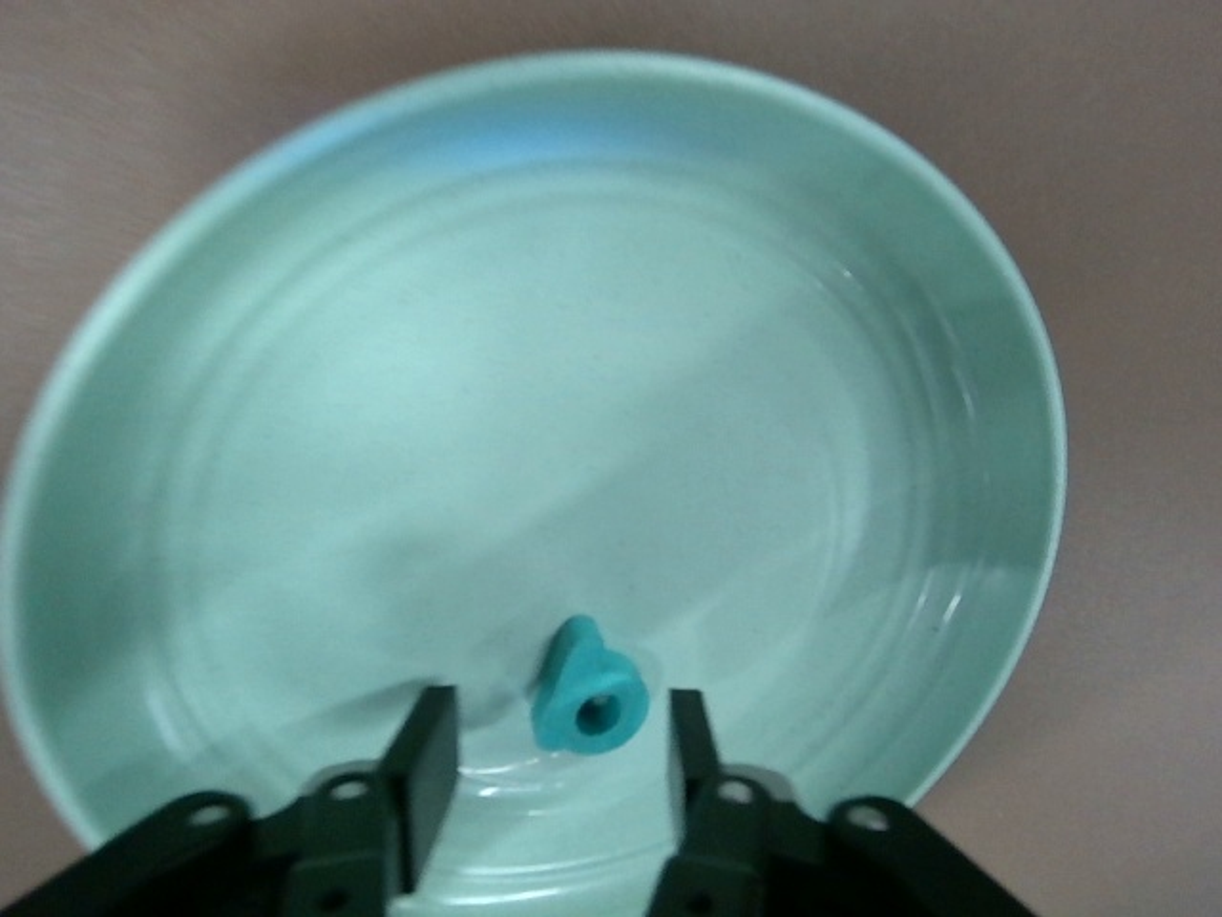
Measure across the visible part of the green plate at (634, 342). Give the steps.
True size ≈ 18.6 cm
Edge pixels: (14, 473), (1062, 494)
Apparent size = √((1062 − 14)² + (494 − 473)²) = 1048 px
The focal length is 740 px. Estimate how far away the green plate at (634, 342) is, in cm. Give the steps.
Depth = focal length × true size / apparent size = 740 × 18.6 / 1048 = 13.1 cm
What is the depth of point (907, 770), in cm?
18.4
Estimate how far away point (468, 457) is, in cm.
14.3
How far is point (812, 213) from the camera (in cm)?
13.1
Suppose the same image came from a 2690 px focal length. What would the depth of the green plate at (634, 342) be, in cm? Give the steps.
Depth = focal length × true size / apparent size = 2690 × 18.6 / 1048 = 47.7 cm
